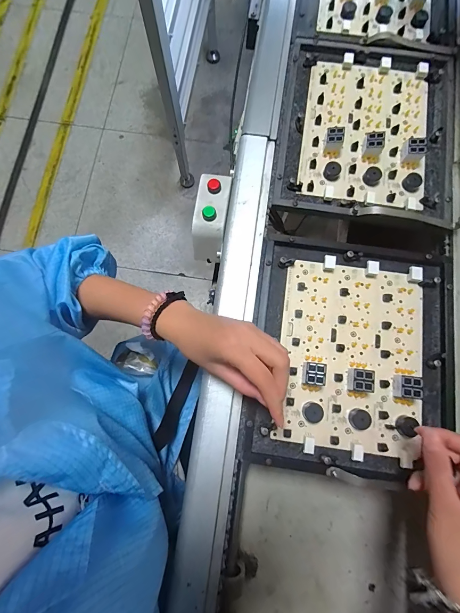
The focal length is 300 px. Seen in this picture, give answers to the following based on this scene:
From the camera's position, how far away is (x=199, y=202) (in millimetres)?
385

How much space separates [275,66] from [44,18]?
1.550 metres

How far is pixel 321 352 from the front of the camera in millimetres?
355

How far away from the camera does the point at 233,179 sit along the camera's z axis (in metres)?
0.392

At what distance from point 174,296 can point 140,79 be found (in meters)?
1.373

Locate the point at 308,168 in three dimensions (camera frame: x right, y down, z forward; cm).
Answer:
(10.7, -18.9, 40.5)

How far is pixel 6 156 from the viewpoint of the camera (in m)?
1.251

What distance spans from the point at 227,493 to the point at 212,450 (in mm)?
48

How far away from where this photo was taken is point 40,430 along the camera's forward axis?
209mm

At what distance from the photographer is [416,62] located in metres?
0.430

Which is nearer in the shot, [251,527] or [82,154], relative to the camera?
[251,527]

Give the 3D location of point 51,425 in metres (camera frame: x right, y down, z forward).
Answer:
(-0.131, 0.087, 0.218)

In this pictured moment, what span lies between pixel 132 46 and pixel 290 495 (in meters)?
1.705

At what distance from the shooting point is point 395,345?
357 millimetres

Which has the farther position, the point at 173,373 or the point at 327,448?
the point at 173,373

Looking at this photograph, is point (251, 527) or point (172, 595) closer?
point (172, 595)

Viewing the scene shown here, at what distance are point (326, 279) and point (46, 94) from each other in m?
1.568

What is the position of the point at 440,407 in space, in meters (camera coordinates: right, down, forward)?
(0.240, 0.115, 0.339)

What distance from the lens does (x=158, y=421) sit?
1.451 feet

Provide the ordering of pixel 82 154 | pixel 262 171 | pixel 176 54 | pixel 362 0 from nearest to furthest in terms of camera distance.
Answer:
pixel 262 171 → pixel 362 0 → pixel 176 54 → pixel 82 154

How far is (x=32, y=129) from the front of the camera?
4.210ft

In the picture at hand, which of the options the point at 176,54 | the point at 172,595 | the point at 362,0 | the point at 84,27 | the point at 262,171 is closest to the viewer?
the point at 172,595

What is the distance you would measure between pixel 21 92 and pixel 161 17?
3.294ft
